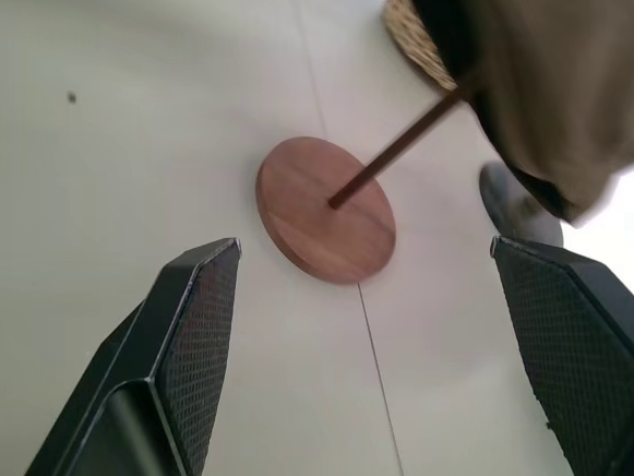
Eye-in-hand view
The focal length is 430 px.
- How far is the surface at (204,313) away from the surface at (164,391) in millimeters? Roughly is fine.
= 18
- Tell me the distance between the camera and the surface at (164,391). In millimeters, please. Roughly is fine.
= 60
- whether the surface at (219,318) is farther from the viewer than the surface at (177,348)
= Yes.
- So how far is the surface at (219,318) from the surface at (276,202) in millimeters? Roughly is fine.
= 260
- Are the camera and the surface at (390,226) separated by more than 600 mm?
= No.
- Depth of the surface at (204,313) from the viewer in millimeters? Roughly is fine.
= 75
